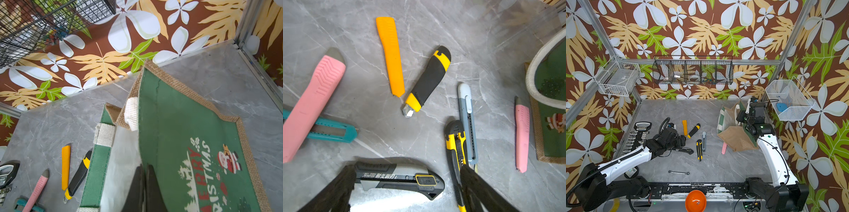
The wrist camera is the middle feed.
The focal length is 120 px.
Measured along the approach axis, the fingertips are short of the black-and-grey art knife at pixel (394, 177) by 5.0 cm.
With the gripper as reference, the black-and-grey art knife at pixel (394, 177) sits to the left.
